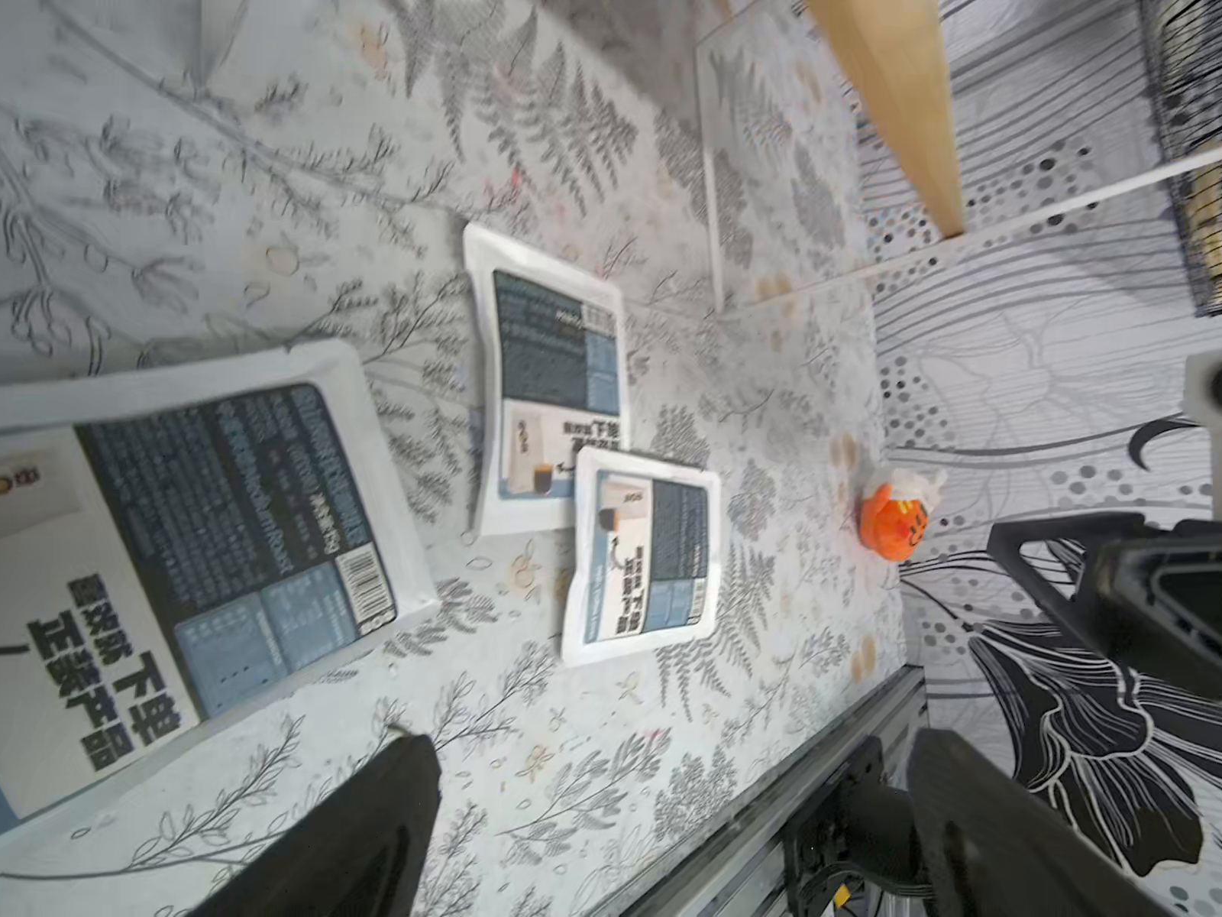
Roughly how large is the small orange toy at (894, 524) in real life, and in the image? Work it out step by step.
True size ≈ 6.7 cm
Edge pixels: (861, 507), (921, 539)
Size in pixels = √((921 − 861)² + (539 − 507)²) = 68 px
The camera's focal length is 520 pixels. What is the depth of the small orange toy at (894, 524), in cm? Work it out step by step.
Distance = focal length × true size / size in pixels = 520 × 6.7 / 68 = 51.2 cm
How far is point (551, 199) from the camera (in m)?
0.270
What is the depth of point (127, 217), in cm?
14.5
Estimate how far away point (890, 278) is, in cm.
75.0
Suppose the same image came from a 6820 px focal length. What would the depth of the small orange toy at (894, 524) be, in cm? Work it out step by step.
Distance = focal length × true size / size in pixels = 6820 × 6.7 / 68 = 672.0 cm
